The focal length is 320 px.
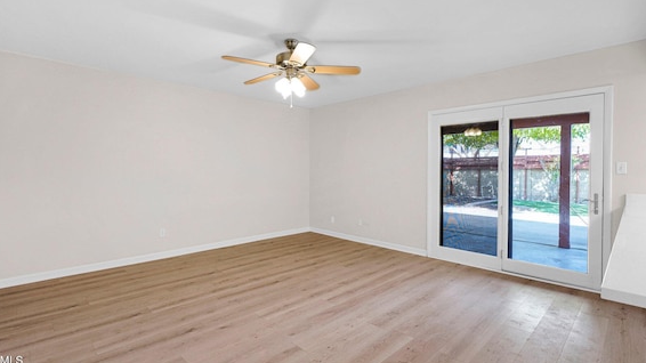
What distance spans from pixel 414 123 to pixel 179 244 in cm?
411

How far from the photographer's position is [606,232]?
3.37 m

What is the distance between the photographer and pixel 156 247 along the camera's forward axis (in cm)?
463

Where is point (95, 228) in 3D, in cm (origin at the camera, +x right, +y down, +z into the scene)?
(-296, 61, 406)

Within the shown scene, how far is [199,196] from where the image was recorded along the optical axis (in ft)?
16.6

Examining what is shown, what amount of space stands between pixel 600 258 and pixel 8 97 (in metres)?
6.70

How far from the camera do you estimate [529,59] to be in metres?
3.70

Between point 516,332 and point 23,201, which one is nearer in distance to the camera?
point 516,332

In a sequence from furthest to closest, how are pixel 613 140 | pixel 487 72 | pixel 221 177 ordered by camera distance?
pixel 221 177, pixel 487 72, pixel 613 140

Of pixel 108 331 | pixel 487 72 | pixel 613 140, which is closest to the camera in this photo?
pixel 108 331

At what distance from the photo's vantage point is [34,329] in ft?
8.58

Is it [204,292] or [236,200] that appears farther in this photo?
[236,200]

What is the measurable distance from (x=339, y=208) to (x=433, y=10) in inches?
163

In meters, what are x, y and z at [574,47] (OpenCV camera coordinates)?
(2.65, -1.42, 3.33)

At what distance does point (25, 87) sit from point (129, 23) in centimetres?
188

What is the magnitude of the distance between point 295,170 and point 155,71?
3.14 m

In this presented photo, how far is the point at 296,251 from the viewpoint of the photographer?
5107mm

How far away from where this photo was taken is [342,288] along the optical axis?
11.7ft

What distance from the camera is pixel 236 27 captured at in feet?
9.27

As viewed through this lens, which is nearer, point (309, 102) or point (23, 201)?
point (23, 201)

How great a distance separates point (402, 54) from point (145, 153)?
12.1 ft

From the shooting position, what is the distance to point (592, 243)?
3.48 metres

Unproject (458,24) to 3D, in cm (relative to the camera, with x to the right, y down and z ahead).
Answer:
(120, -140, 279)
